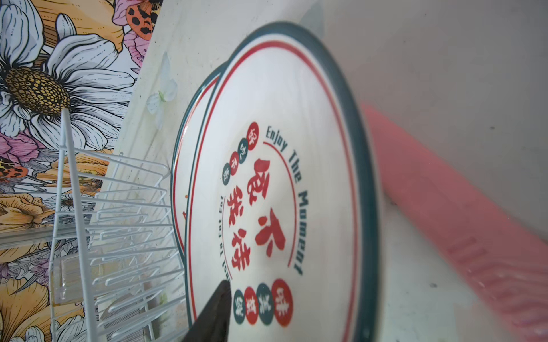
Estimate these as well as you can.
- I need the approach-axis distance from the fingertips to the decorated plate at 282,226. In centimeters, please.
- 2.1 centimeters from the fingertips.
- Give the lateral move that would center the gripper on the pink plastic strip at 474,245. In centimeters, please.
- Around 9.0 centimeters to the right.
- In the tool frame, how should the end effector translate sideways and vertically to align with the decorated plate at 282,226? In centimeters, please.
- It's 0.9 centimeters to the right and 2.0 centimeters up in the gripper's frame.
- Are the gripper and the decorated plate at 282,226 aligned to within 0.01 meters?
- No.
